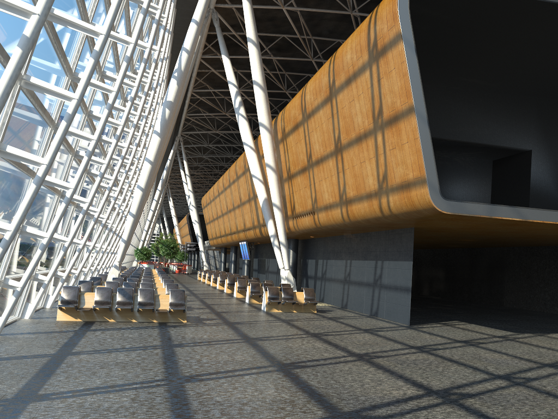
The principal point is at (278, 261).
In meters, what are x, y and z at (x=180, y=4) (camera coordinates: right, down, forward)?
(-4.78, -12.51, 23.35)

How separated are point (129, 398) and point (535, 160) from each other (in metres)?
18.3

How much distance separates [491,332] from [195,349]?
9277 mm

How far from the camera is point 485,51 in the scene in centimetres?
1445

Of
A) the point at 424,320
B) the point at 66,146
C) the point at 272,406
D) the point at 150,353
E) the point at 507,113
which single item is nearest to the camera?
the point at 272,406

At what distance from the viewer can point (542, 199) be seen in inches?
739

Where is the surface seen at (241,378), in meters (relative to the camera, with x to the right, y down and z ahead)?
(-0.55, 1.73, 7.12)

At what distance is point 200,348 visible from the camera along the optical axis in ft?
30.5

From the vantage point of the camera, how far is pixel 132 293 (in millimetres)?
12781

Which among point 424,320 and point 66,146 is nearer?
point 66,146

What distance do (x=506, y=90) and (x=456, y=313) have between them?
8837mm

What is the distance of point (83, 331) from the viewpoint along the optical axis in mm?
10621

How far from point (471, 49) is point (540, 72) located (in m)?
3.51

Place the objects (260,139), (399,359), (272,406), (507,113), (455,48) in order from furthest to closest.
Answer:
(260,139) > (507,113) > (455,48) > (399,359) > (272,406)

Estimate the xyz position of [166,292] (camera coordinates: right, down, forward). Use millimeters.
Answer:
(-3713, 1021, 15851)

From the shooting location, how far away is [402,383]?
7.28 meters

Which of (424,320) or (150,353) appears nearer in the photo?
(150,353)

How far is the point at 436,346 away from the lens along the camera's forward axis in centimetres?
1099

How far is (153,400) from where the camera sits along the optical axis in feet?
19.1

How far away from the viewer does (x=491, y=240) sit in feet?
63.1

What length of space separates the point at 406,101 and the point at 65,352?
8786 millimetres

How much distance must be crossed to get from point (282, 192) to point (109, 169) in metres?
7.48

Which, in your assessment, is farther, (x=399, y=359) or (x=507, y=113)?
(x=507, y=113)
